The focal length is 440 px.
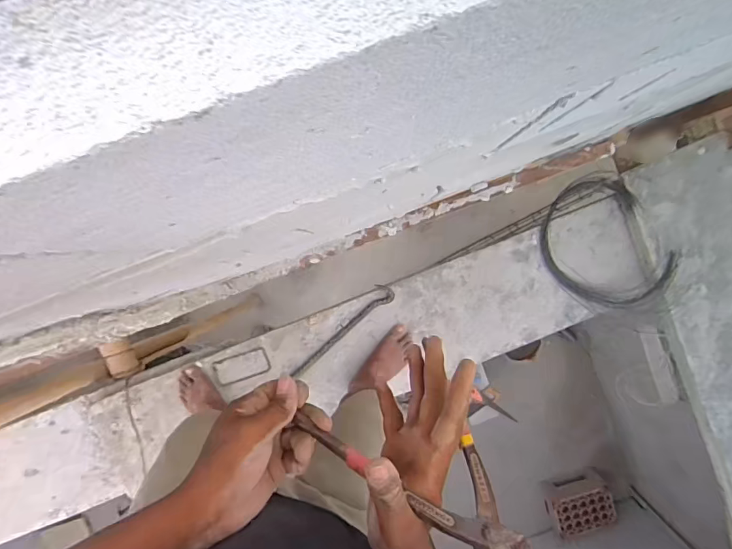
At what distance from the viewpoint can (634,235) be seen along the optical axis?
1234mm

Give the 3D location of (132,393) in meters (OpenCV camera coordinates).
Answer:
(-0.648, 0.335, 1.292)

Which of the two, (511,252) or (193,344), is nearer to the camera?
(511,252)

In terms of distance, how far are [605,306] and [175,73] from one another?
4.531 feet

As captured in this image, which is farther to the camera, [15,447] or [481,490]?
[15,447]

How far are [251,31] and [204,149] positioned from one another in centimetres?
4.3

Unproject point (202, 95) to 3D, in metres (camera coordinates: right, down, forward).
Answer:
(-0.038, -0.042, 0.109)

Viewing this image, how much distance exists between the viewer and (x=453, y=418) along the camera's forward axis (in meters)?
0.33

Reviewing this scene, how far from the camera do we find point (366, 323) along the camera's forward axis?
1.26 meters

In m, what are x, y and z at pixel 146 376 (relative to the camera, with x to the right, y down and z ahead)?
(-0.623, 0.292, 1.318)

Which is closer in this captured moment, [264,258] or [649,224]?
[264,258]

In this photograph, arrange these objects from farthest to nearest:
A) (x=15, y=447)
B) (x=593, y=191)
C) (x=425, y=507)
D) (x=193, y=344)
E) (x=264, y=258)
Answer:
(x=193, y=344) > (x=15, y=447) > (x=593, y=191) > (x=264, y=258) > (x=425, y=507)

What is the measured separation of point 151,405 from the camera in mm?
1292

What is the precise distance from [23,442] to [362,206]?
50.81 inches

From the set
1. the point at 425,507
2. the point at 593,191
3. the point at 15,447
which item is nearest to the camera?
the point at 425,507

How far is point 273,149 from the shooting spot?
0.539 feet

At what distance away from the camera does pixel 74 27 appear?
10.8cm

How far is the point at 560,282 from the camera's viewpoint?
4.160 feet

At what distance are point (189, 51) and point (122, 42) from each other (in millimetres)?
15

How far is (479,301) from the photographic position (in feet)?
4.21

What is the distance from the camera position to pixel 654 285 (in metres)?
1.25

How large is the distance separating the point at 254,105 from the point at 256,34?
17mm

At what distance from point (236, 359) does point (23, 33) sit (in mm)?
1248
